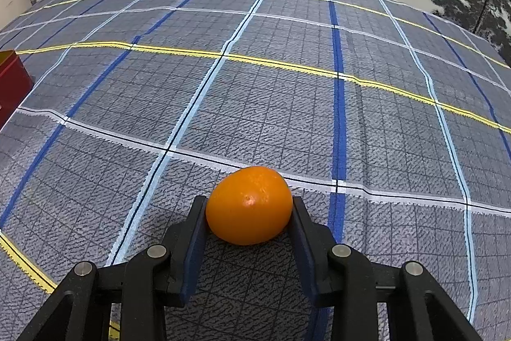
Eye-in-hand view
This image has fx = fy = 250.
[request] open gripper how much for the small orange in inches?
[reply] 1.5 in
